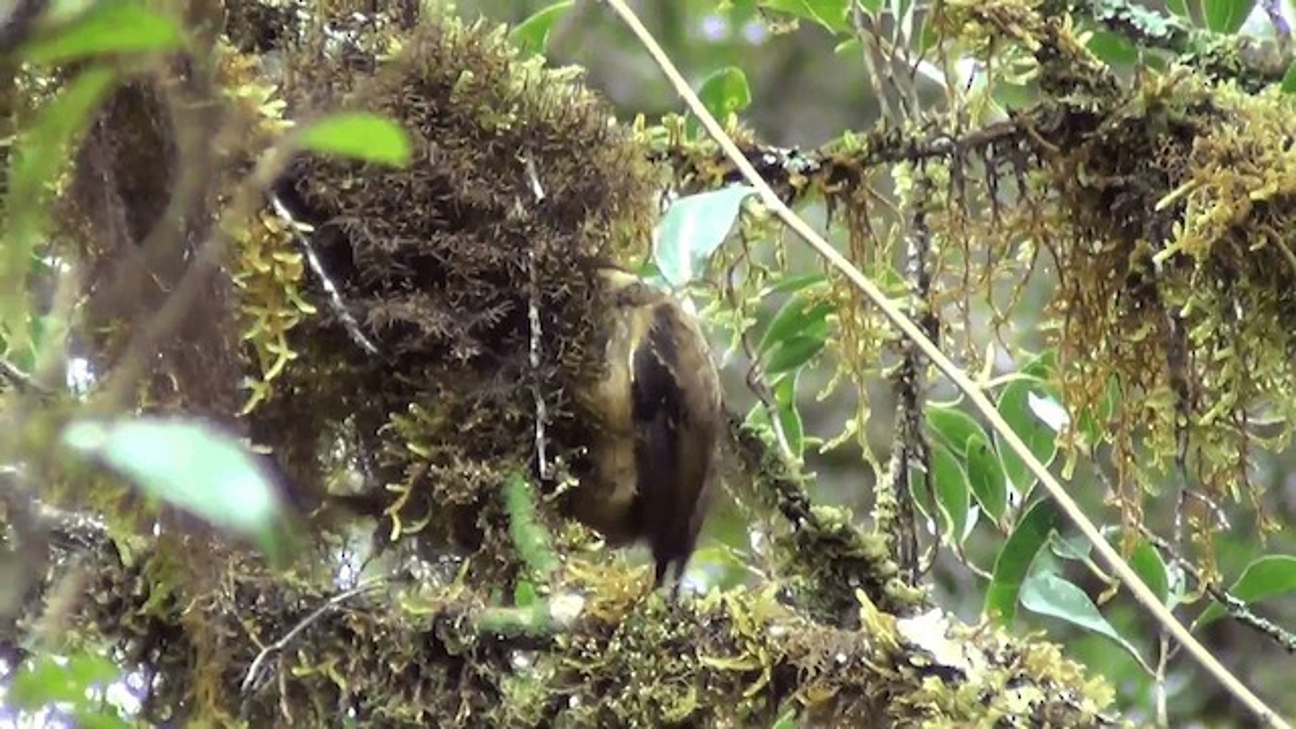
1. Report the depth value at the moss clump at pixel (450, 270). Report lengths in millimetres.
I'd estimate 882 millimetres.
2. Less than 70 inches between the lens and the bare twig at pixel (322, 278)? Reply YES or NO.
YES
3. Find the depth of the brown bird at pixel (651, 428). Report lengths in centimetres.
It's about 88.6 centimetres away.
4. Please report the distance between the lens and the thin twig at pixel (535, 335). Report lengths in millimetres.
Looks like 870 millimetres.
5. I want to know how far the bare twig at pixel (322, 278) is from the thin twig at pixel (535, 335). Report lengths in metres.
0.081 metres
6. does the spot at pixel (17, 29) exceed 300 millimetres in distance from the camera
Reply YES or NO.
YES
